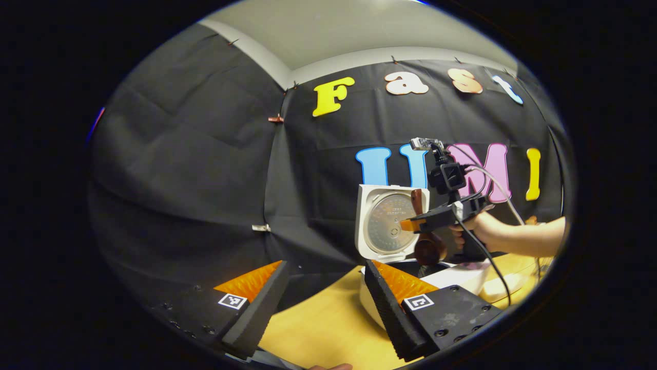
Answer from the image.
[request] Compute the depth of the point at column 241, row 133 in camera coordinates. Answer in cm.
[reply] The point at column 241, row 133 sits about 66.9 centimetres away.
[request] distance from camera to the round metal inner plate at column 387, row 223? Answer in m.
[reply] 0.455 metres.
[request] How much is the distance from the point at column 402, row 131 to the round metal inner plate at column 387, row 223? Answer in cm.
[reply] Looks like 49.3 centimetres.
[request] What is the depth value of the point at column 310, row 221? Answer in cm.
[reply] It's roughly 85.4 centimetres from the lens.
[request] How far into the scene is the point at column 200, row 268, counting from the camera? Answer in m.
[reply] I'd estimate 0.390 metres.
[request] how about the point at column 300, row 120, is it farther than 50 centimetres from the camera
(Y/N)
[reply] Y
